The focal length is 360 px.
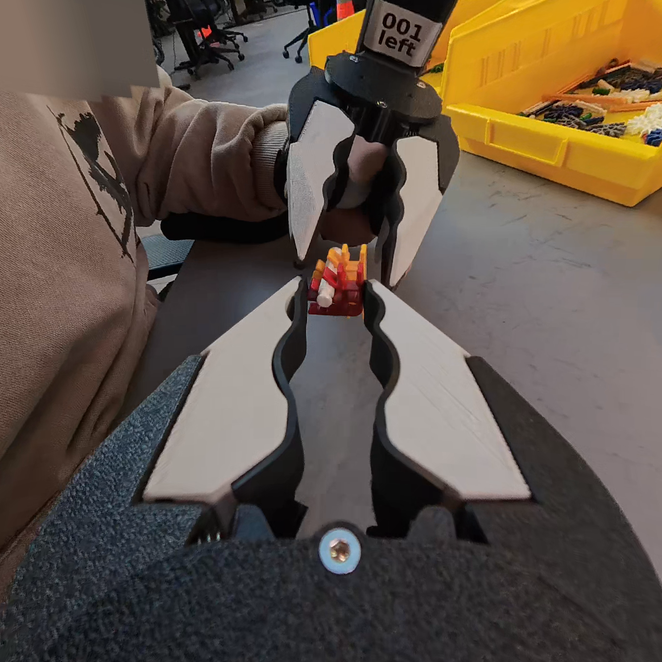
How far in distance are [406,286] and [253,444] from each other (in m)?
0.224

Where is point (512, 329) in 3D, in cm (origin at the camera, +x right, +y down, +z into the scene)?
(11.9, -0.2, 23.1)

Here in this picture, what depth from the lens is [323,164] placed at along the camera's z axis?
0.555 ft

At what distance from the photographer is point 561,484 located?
0.065 metres

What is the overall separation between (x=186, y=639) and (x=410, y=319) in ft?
0.288

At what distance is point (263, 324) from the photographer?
0.107 metres

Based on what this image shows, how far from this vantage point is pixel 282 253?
33.8 centimetres

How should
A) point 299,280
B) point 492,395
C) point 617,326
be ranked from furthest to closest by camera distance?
1. point 617,326
2. point 299,280
3. point 492,395

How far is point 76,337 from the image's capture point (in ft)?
0.712

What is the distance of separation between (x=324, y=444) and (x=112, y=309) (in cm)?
16.8

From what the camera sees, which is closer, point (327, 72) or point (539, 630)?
point (539, 630)

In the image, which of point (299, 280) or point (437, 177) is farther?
point (437, 177)

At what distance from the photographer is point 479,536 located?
0.059 meters

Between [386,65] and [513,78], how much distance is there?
25.6cm

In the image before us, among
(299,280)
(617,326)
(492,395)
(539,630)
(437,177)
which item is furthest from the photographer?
(617,326)

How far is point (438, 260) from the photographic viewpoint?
288mm

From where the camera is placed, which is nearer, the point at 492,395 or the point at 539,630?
the point at 539,630

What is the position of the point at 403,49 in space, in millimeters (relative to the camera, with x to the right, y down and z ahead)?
(44, -168, 207)

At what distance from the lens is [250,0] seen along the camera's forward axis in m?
4.841

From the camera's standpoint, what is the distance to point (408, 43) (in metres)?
0.204

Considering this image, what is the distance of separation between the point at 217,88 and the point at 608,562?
434.4 centimetres

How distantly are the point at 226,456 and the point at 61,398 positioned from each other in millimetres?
198

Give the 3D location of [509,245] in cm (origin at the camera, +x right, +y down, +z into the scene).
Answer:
(14.4, -7.0, 28.2)
